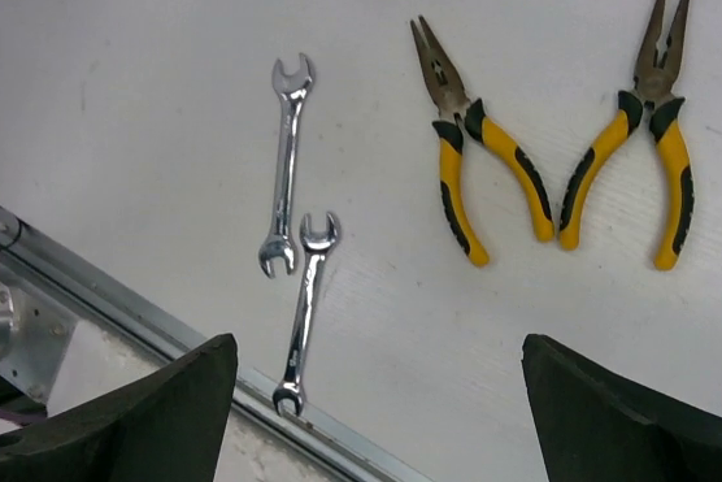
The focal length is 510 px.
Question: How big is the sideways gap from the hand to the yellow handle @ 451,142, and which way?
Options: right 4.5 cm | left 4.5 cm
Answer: right 4.5 cm

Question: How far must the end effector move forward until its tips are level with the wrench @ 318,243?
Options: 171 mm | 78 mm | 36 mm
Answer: 171 mm

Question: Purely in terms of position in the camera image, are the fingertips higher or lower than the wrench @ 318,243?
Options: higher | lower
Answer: lower

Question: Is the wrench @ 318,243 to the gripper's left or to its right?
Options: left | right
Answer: left

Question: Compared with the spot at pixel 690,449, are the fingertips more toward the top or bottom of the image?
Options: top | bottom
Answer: top

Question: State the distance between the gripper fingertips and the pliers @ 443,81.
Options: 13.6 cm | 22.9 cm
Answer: 22.9 cm

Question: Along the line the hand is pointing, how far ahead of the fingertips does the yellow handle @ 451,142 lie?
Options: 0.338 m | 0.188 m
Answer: 0.188 m

